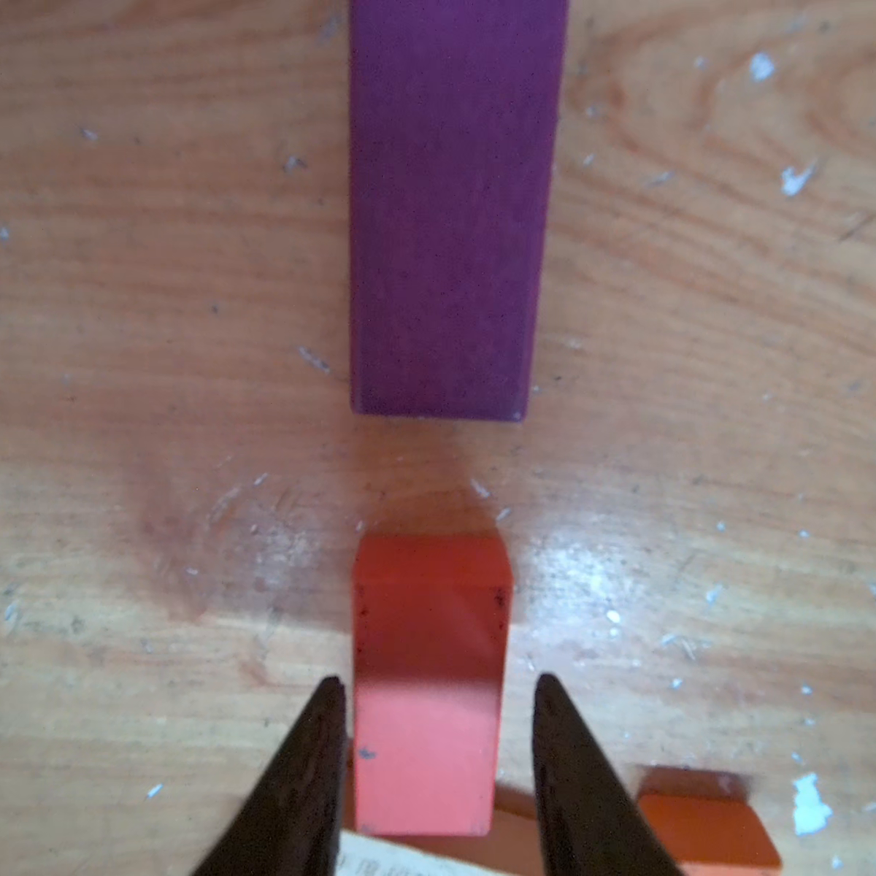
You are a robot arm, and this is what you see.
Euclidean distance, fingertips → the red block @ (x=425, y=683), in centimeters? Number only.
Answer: 0.9
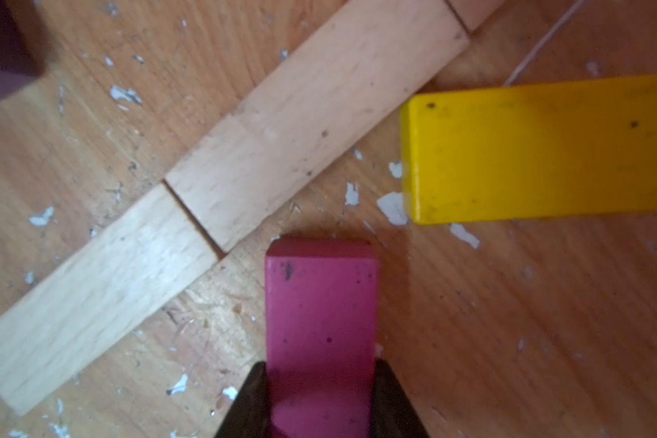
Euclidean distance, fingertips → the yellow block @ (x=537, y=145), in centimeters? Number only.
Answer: 8.2
